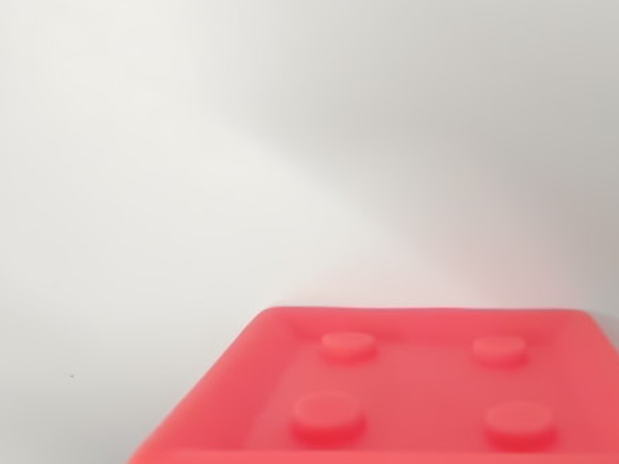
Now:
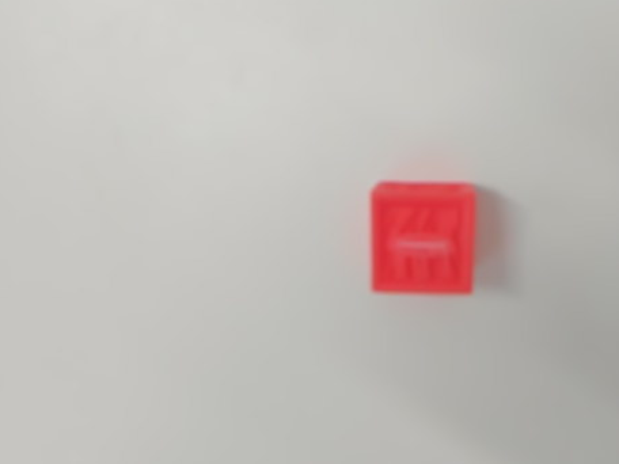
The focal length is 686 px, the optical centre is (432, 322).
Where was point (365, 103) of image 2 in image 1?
[203, 23]
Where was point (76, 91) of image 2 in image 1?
out of view
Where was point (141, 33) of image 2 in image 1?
out of view
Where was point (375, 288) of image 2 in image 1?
out of view
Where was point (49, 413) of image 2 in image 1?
out of view
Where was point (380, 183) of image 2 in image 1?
[268, 321]
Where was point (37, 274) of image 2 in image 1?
out of view
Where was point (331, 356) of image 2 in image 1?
out of view
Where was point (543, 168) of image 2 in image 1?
out of view
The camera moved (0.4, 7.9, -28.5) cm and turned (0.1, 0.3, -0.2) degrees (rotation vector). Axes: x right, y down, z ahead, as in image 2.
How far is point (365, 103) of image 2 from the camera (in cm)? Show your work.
Same point in image 1: (203, 23)
Lens distortion: small
With the camera's turn undone = (203, 23) rotated by (-0.1, -0.3, 0.2) degrees = (200, 23)
Shift in x = 200 - 365 = -165 px
Pixels from centre = 200 - 432 = -232 px
Depth = (focal length * move right - pixels from centre * move ahead) / shift = (686 * 0.4 - (-232) * (-28.5)) / (-165) = (274.4 - 6612) / (-165) = -6337.6 / (-165) = 38.4 cm
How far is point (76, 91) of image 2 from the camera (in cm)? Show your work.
Same point in image 1: out of view, so can't triangulate
Estimated depth ~ 38.6 cm
